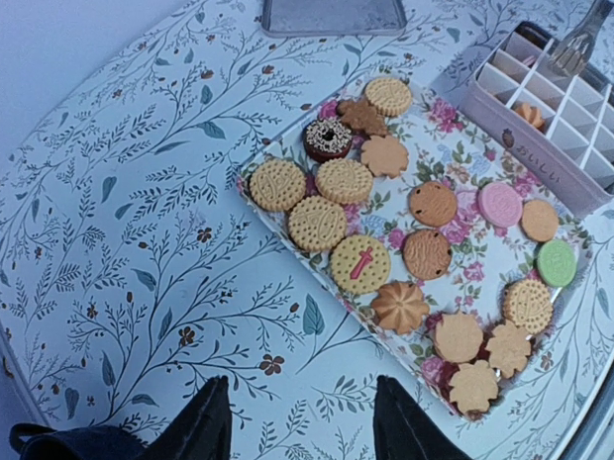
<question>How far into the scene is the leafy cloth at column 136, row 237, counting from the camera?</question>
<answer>Estimated at 29.5 centimeters.</answer>
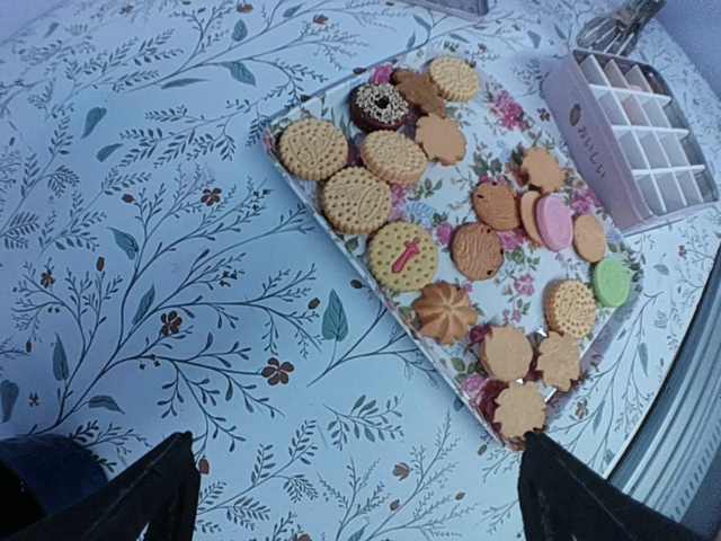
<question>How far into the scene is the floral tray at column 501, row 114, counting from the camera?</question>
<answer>Estimated at 30.7 centimeters.</answer>
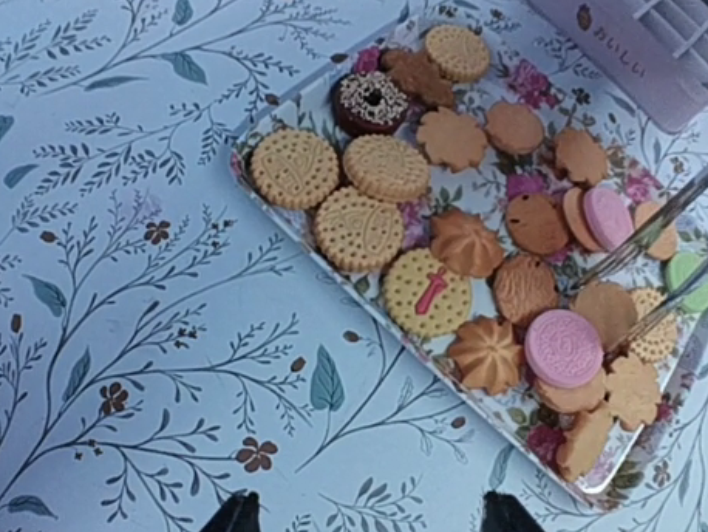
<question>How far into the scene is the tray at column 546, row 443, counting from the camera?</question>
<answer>Estimated at 26.0 centimeters.</answer>
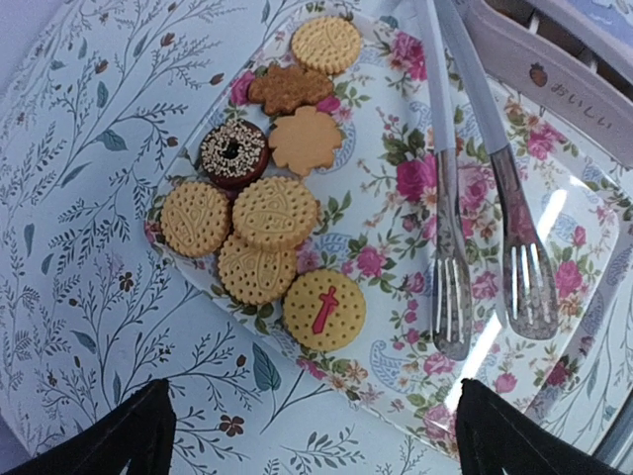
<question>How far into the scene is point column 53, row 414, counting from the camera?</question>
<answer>Estimated at 21.8 centimeters.</answer>
